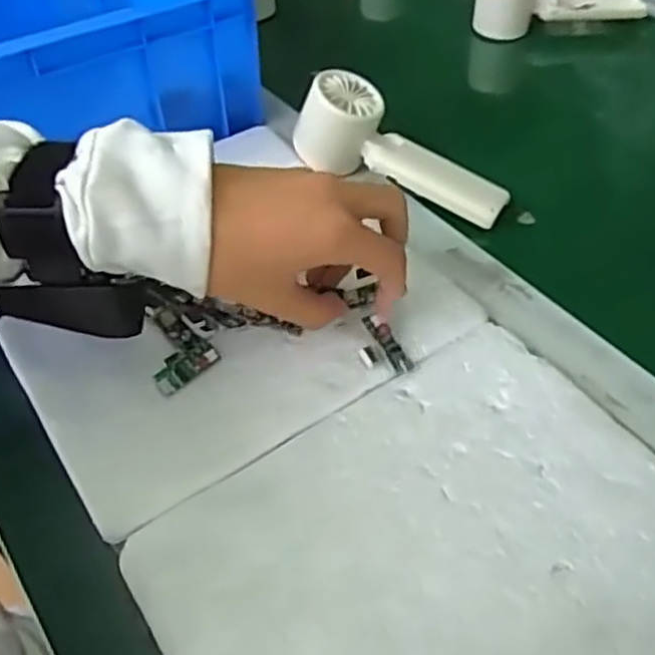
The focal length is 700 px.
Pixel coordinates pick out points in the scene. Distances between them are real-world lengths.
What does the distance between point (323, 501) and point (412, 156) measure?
279 millimetres

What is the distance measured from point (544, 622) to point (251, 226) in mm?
221

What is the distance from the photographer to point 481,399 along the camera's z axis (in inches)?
14.96

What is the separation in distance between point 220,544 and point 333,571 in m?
0.06

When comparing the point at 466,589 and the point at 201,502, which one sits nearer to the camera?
the point at 466,589

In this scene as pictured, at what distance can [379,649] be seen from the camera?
0.959 feet

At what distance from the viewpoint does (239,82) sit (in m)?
0.55

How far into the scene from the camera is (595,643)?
288mm

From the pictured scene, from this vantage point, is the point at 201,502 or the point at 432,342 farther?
the point at 432,342

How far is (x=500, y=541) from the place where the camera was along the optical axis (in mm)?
321

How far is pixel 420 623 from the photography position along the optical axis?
0.30 m

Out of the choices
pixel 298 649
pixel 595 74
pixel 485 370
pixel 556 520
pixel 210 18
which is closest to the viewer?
pixel 298 649

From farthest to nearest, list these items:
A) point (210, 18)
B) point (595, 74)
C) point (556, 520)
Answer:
1. point (595, 74)
2. point (210, 18)
3. point (556, 520)

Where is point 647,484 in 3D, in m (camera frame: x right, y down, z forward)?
(0.160, 0.079, 0.338)

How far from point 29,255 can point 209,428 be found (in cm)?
12.3

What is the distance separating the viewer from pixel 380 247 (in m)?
0.36

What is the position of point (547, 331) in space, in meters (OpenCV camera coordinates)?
(0.132, 0.003, 0.414)

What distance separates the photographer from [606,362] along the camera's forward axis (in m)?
0.41

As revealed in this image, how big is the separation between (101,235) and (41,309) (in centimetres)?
7.2

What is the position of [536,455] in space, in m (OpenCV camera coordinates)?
(0.107, 0.066, 0.351)

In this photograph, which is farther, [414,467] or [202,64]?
[202,64]

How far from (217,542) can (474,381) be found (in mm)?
164

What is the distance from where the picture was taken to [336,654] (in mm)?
292
